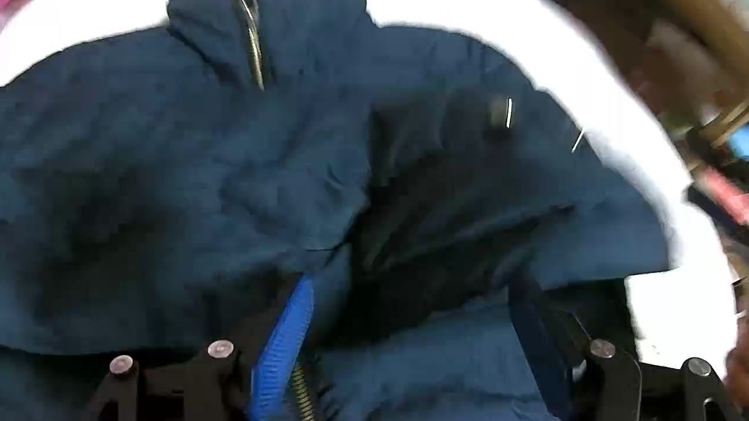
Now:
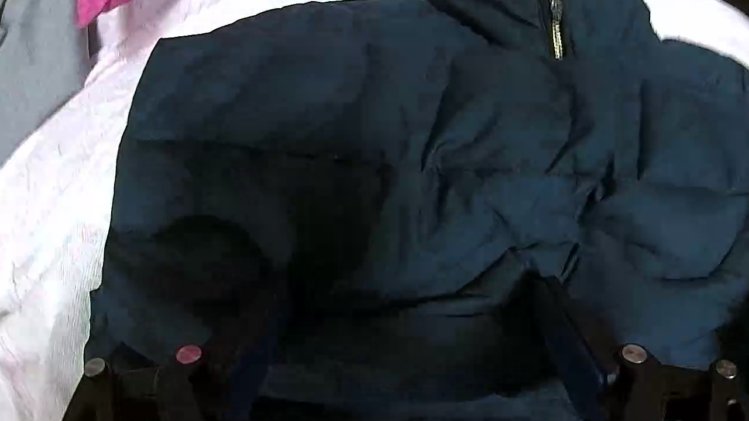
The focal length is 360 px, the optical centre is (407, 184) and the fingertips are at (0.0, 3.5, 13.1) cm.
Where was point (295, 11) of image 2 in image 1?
[70, 54]
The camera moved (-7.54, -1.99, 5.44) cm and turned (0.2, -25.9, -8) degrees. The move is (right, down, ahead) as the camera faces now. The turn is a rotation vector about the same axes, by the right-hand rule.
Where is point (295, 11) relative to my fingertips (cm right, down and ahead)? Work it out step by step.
In image 1: (70, 54)
Lens distortion: too large to triangulate
Depth ≈ 16.7 cm
Right of the camera ≈ -5.9 cm
Down from the camera ≈ -9.1 cm
Offset = (right, down, depth) − fingertips = (-5.9, -9.1, 16.7) − (0.0, 3.5, 13.1) = (-5.9, -12.6, 3.6) cm
Between the fingers? no
